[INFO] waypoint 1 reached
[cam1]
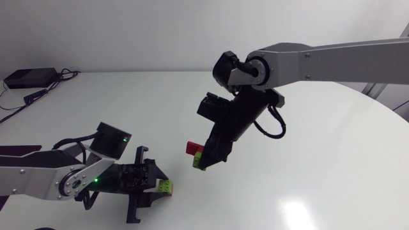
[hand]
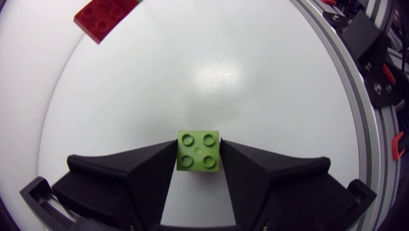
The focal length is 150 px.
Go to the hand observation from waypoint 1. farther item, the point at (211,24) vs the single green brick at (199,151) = the point at (211,24)
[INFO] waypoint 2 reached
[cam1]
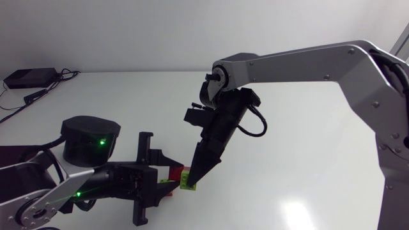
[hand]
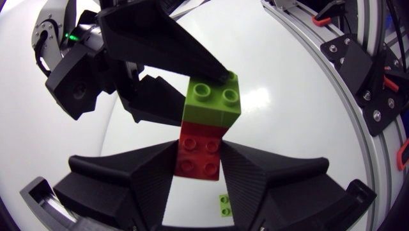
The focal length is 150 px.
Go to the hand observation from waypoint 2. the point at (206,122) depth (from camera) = 0.084 meters
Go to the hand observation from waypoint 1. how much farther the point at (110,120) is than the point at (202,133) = 0.094 meters
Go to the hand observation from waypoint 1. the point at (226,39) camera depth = 0.198 meters
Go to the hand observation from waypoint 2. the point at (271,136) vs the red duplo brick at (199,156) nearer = the red duplo brick at (199,156)
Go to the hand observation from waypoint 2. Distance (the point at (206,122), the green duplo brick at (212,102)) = 0.015 meters
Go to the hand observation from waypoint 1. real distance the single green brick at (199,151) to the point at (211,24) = 0.211 meters
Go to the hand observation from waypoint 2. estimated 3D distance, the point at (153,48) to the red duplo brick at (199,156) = 0.072 meters
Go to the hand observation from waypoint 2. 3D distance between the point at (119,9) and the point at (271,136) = 0.225 meters
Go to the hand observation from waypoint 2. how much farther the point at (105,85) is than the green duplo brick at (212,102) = 0.036 meters
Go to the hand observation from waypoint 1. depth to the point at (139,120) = 0.181 meters
